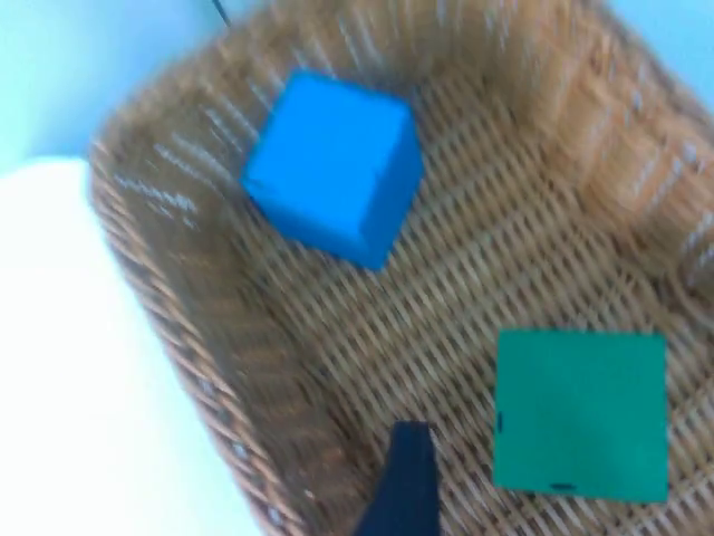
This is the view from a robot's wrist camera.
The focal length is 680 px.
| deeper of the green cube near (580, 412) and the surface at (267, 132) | the surface at (267, 132) |
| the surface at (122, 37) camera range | 338 millimetres |
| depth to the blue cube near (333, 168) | 250 millimetres |
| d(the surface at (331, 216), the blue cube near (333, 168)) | 18 millimetres |
